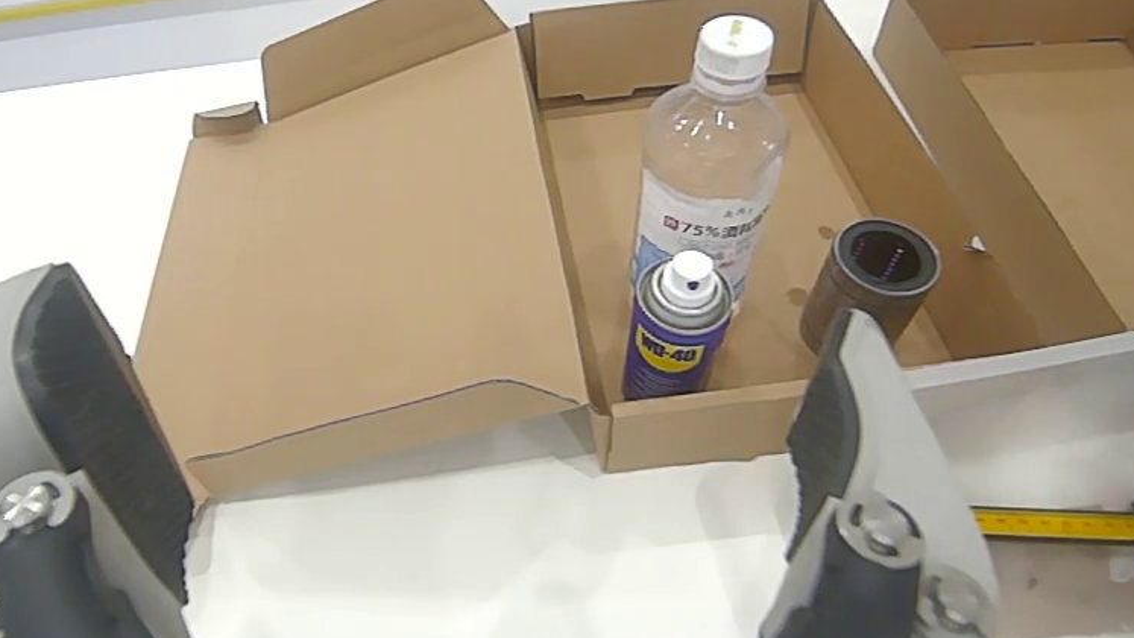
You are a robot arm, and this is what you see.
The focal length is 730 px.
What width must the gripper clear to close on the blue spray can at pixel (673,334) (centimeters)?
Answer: 4.3 centimeters.
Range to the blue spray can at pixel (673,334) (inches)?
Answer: 12.7 inches.
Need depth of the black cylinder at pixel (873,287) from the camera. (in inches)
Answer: 13.7 inches.
